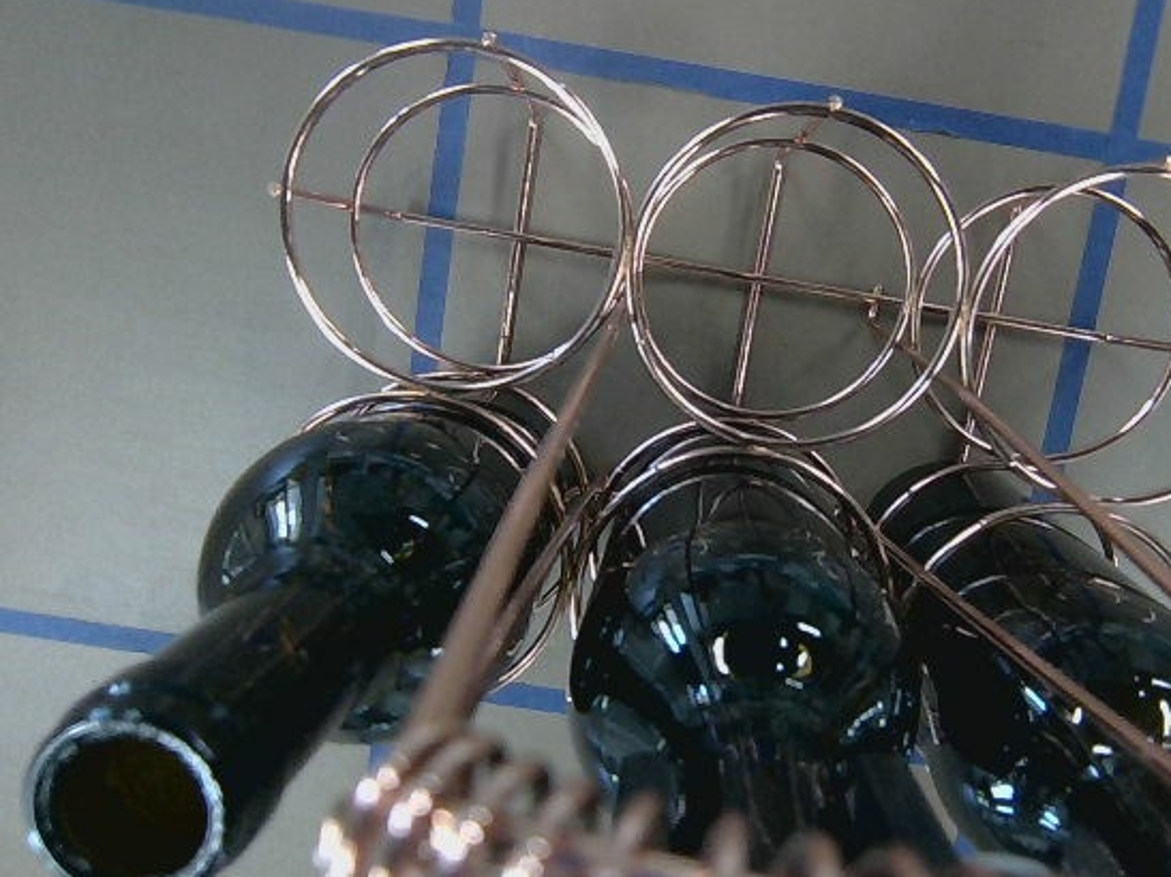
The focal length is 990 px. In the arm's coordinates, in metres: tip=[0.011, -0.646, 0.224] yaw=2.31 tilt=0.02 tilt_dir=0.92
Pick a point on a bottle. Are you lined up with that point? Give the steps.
Bottle: pixel (1035, 783)
Going straight down, the gripper lands at: (720, 537)
Gap right in the image ~ 0.062 m
Gap up in the image ~ -0.021 m
Image right, in the arm's axes = (cos(yaw), sin(yaw)) = (cos(2.31), sin(2.31)) = (-0.674, 0.739)
Image up, in the arm's axes = (-sin(yaw), cos(yaw)) = (-0.739, -0.674)
Move = gap right * image right + gap up * image up = 0.062 * (-0.674, 0.739) + (-0.021) * (-0.739, -0.674) = (-0.026, 0.060) m
Goal = tip + move = (0.011, -0.646) + (-0.026, 0.060) = (-0.015, -0.586) m
Length of the move = sqrt((-0.026)**2 + 0.060**2) = 0.065 m
Lined up (within 0.02 m)? 0.065 >= 0.02, so no
